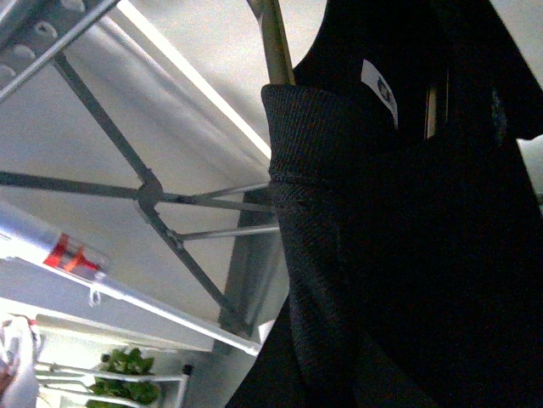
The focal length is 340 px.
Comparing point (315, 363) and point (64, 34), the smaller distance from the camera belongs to point (315, 363).
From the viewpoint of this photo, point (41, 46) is 33 cm away.
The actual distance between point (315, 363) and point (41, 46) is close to 40 cm.
